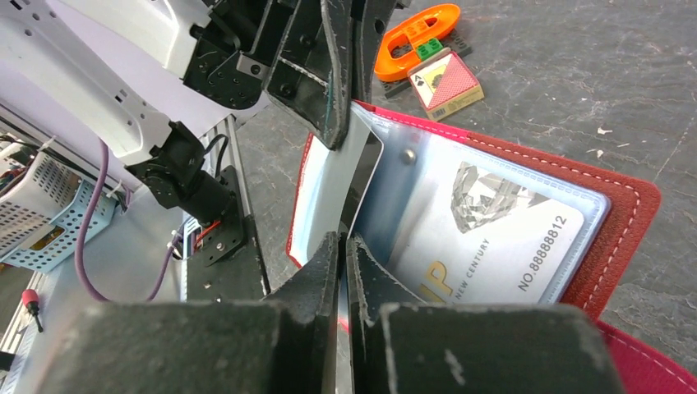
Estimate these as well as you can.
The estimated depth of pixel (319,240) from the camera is 16.9 cm.
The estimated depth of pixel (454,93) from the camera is 40.3 cm.
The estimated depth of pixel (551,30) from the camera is 41.3 cm.
